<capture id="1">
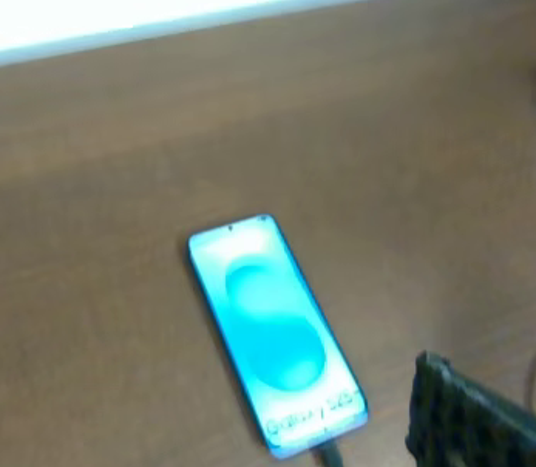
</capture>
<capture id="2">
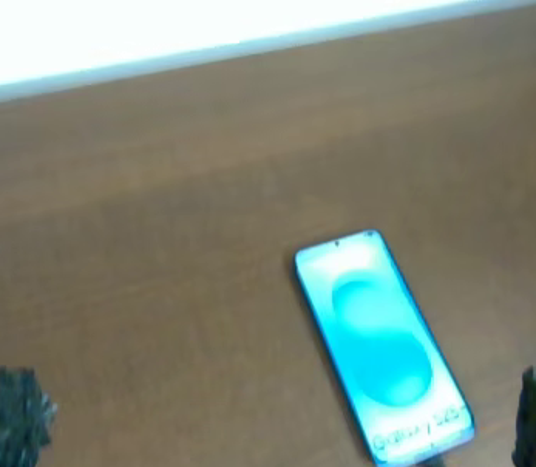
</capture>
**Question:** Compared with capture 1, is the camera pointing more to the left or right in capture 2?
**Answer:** left

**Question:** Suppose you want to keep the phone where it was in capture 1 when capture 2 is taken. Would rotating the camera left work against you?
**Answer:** yes

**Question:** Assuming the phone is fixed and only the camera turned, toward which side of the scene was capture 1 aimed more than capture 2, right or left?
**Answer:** right

